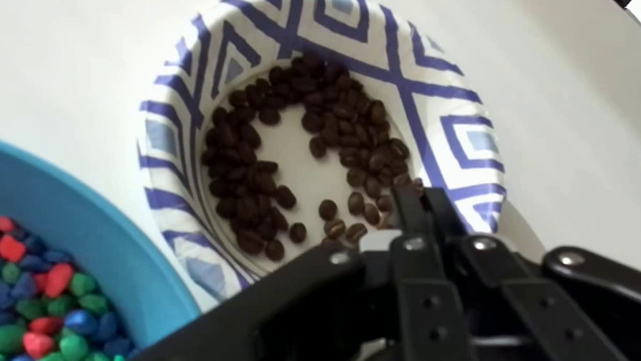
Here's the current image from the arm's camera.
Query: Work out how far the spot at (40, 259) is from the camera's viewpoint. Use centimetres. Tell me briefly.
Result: The estimated depth of the spot at (40, 259) from the camera is 14.5 centimeters.
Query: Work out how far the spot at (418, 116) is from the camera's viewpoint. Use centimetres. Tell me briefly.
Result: The estimated depth of the spot at (418, 116) from the camera is 24.5 centimeters.
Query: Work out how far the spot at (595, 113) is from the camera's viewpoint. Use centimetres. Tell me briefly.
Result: The estimated depth of the spot at (595, 113) from the camera is 31.8 centimeters.
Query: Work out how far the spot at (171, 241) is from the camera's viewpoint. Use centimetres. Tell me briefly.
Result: The estimated depth of the spot at (171, 241) from the camera is 16.1 centimeters.
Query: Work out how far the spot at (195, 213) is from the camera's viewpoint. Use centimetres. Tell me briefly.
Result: The estimated depth of the spot at (195, 213) from the camera is 17.4 centimeters.
